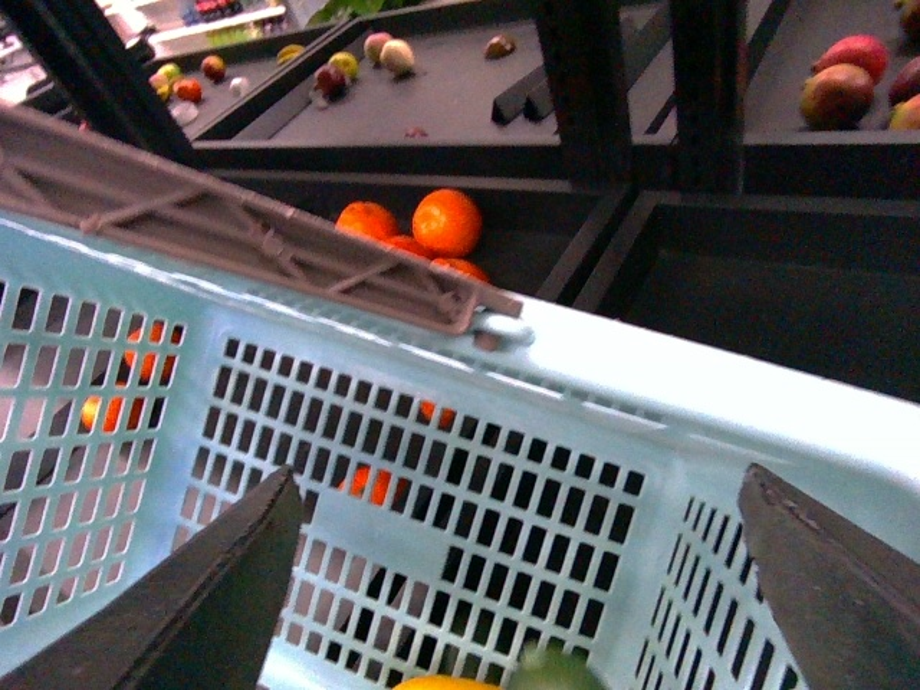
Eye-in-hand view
how far do the fingers have to go forward to get to the basket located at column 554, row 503
Give it in inches. Just the number. 6.8
Left or right: which way must the jaws travel to line up with the basket? right
In the wrist cam view, is the basket up or down from where the gripper points, and by how much, in inches? Just the number. Use signs: + is up. -7.0
